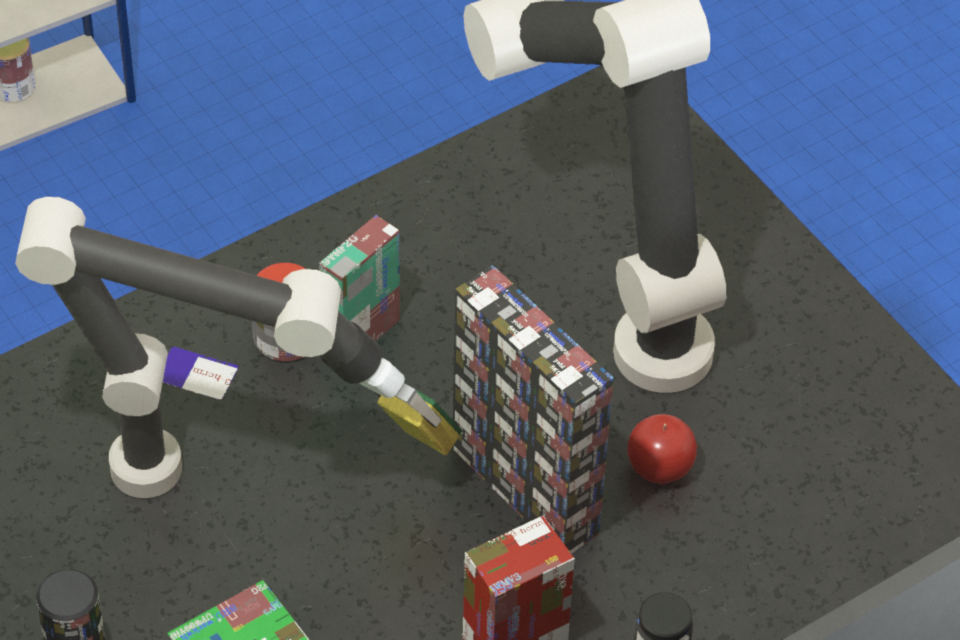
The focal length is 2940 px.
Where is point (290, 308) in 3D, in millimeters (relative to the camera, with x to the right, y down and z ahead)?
(-197, -12, 3062)

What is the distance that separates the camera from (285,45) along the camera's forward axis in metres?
4.988

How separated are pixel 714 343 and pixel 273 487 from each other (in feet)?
1.816

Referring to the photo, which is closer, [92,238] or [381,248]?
[92,238]

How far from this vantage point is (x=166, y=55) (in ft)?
16.299

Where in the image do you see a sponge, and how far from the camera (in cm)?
[420, 426], 323.7 cm

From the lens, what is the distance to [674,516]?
133.15 inches

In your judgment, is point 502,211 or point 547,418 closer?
point 547,418

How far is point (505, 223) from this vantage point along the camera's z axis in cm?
365.4

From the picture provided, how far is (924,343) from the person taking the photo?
15.130 ft

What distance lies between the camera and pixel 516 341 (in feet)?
10.370

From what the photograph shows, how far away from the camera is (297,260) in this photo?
11.844ft

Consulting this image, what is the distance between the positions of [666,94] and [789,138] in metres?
1.671

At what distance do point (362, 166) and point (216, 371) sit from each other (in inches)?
53.65

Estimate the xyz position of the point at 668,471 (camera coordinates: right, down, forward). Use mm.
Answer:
(216, 173, 3365)

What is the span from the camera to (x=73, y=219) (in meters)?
3.087

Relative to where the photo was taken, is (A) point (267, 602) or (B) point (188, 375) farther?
(B) point (188, 375)

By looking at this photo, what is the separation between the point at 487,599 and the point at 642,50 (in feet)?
2.016
